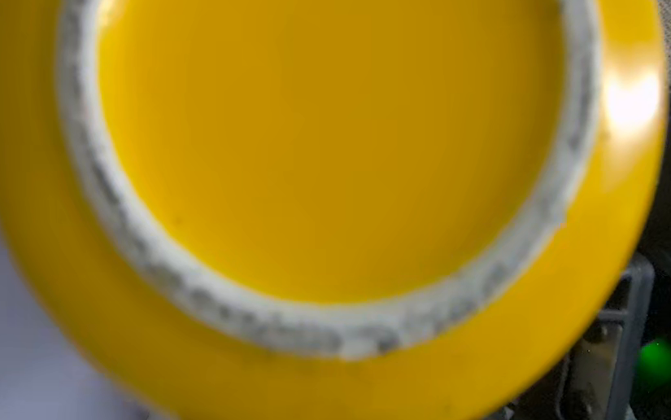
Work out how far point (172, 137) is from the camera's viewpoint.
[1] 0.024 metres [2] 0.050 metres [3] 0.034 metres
[2] 0.050 metres
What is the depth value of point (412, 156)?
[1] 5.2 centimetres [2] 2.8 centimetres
[1] 5.2 centimetres
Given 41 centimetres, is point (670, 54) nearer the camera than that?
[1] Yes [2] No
[2] No
